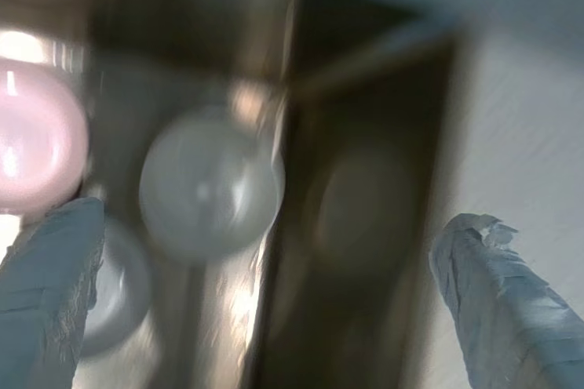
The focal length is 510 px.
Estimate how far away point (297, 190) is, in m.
0.462
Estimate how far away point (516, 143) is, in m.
0.304
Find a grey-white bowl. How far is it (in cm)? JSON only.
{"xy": [119, 285], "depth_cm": 44.0}
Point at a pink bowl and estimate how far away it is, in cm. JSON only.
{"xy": [1, 136], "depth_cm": 39.5}
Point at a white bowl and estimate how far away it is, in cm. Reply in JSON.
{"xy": [209, 183], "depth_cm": 44.2}
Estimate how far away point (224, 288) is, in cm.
48.0
